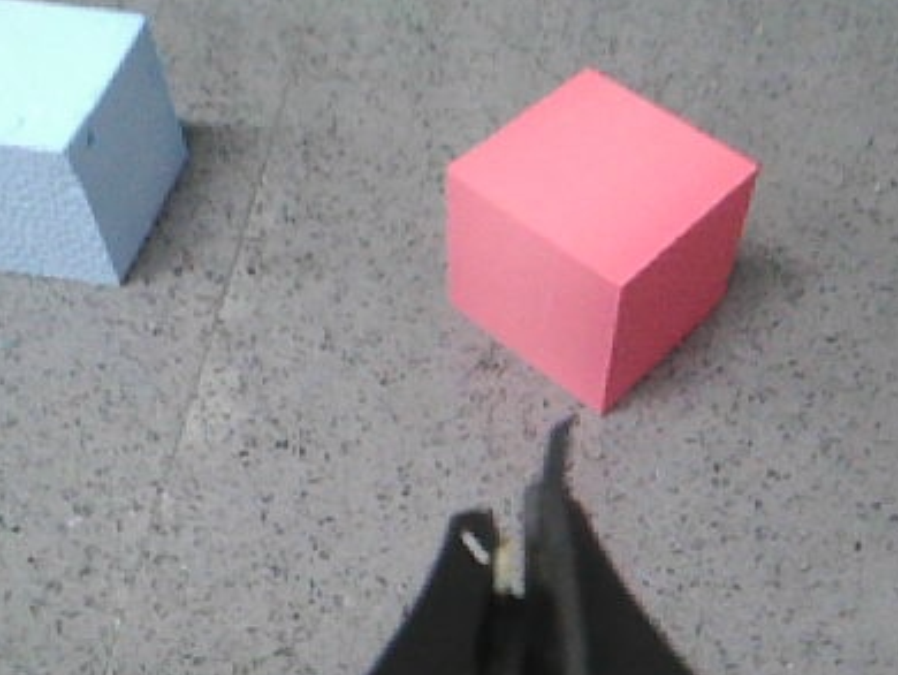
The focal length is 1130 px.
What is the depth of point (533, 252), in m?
0.298
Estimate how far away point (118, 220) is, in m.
0.344
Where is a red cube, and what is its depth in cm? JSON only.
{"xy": [595, 220], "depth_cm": 29.4}
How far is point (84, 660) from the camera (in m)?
0.278
